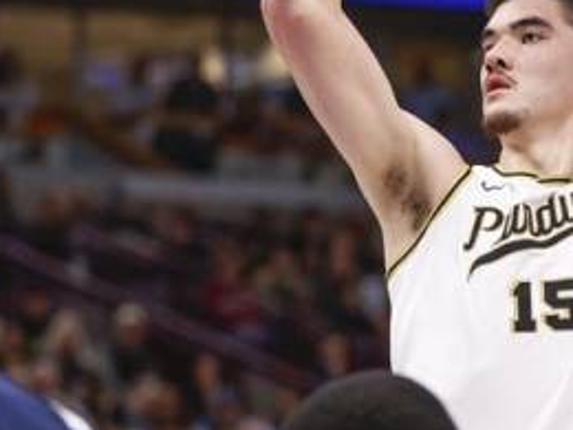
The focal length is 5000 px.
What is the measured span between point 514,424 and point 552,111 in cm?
110

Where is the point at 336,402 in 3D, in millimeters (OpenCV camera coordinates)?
(71, 268, 7164)

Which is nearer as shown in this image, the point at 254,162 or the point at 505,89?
the point at 505,89

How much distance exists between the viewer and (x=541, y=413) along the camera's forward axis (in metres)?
10.1

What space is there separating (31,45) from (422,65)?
13.3ft

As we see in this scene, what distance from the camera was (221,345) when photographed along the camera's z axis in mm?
37085

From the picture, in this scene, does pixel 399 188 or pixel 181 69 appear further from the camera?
pixel 181 69

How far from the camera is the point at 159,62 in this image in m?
52.0

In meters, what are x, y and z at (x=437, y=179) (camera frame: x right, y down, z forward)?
(0.33, -0.08, 10.80)

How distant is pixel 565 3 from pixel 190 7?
39.4 meters

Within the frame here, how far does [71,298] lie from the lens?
37.7 metres

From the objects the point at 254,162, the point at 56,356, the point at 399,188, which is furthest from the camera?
the point at 254,162

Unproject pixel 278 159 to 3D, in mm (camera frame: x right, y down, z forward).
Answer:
(-72, -517, 46978)

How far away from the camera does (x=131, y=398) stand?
3174 cm

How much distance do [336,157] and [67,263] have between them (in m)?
9.86

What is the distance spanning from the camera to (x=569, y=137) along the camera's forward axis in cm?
1096

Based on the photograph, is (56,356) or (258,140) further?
(258,140)

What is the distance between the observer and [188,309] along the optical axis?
128 feet

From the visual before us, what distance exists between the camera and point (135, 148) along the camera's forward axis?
1837 inches

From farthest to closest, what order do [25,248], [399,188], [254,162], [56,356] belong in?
[254,162] > [25,248] > [56,356] > [399,188]

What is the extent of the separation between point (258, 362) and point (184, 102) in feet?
37.7

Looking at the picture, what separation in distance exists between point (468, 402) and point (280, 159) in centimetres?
3682

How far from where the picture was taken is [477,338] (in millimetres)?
10243
